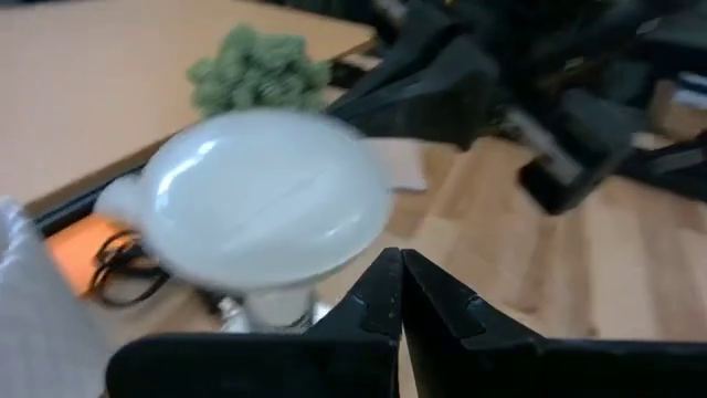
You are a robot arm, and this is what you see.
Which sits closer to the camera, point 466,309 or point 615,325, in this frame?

point 466,309

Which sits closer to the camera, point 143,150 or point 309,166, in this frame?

point 309,166

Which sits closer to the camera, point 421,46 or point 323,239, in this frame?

point 323,239

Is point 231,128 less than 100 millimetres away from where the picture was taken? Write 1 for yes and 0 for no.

0

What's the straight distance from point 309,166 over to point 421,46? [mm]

87

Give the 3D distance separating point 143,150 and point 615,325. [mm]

531

